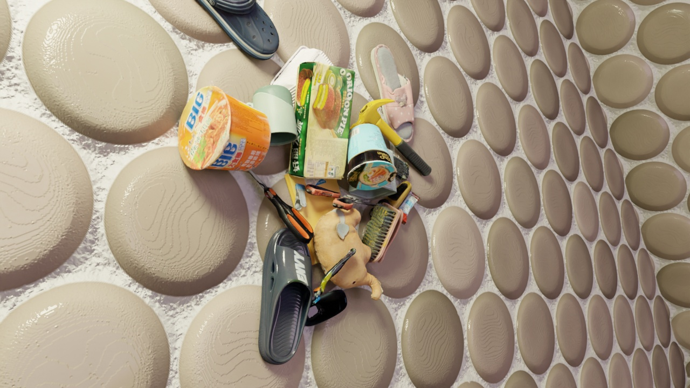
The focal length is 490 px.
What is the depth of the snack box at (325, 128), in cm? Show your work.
Opposite edges: (326, 64), (315, 178)
Real span across the line of sight ≈ 24.6 cm
Span in pixels = √((326 − 315)² + (178 − 64)²) = 115 px
Depth = focal length × real span / span in pixels = 490 × 24.6 / 115 = 104.8 cm
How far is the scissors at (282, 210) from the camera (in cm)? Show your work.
Opposite edges: (247, 171), (311, 239)
Real span across the line of sight ≈ 19.0 cm
Span in pixels = √((311 − 247)² + (239 − 171)²) = 93 px
Depth = focal length × real span / span in pixels = 490 × 19.0 / 93 = 100.1 cm
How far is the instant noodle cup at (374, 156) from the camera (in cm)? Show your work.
Opposite edges: (370, 123), (370, 190)
Real span across the line of sight ≈ 14.9 cm
Span in pixels = 190 − 123 = 67 px
Depth = focal length × real span / span in pixels = 490 × 14.9 / 67 = 109.0 cm
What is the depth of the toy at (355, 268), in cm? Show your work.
Opposite edges: (350, 209), (377, 300)
Real span across the line of sight ≈ 20.7 cm
Span in pixels = √((377 − 350)² + (300 − 209)²) = 95 px
Depth = focal length × real span / span in pixels = 490 × 20.7 / 95 = 106.8 cm
